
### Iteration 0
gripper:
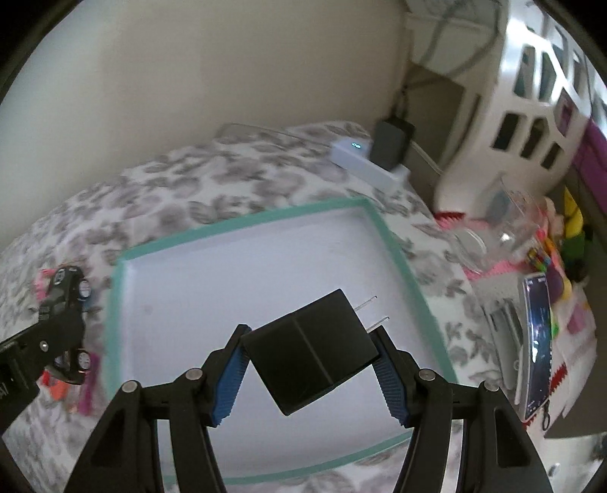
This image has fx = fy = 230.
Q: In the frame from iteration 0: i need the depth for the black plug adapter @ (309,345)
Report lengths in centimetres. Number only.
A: 9.4
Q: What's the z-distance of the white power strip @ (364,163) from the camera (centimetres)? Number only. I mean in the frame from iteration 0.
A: 29.0

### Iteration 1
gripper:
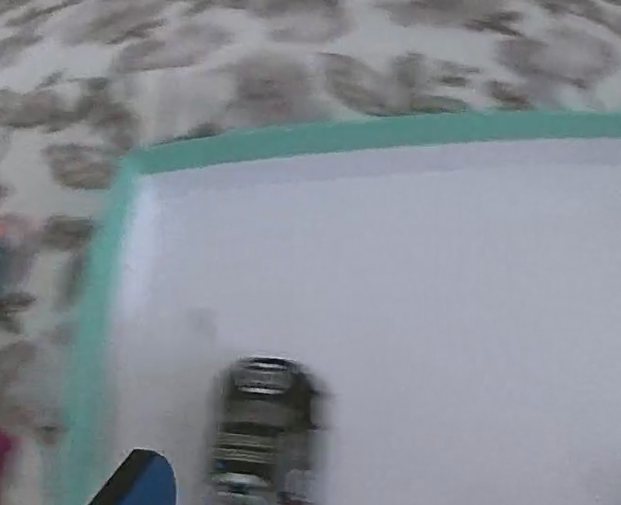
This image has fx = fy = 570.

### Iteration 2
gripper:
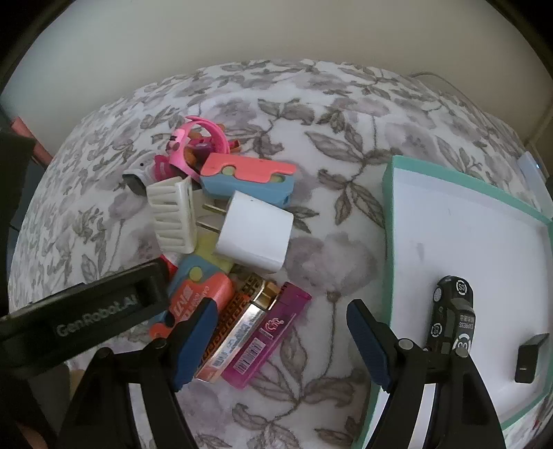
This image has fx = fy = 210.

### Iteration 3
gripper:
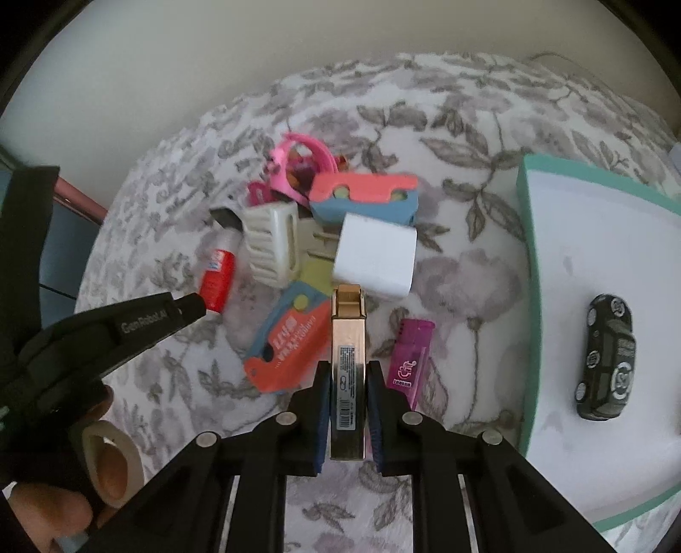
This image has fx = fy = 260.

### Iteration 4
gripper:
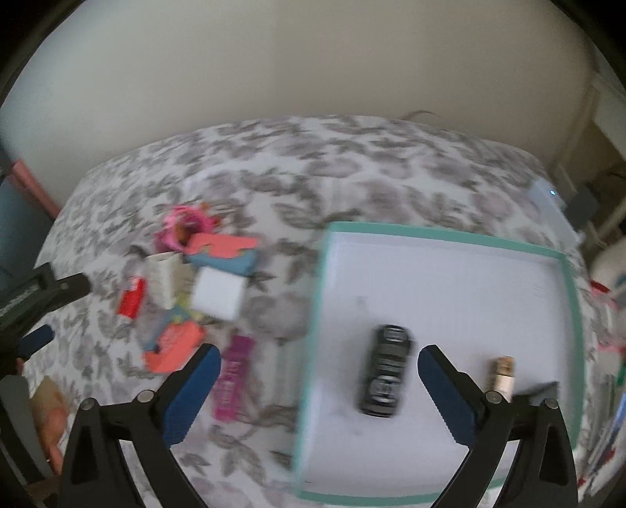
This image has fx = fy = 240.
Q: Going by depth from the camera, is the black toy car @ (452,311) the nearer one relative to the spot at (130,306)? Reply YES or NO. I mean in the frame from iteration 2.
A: NO
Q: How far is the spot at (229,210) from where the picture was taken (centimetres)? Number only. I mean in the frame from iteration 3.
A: 19.4
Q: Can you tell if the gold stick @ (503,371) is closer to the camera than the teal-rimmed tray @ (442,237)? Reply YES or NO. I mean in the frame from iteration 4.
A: YES
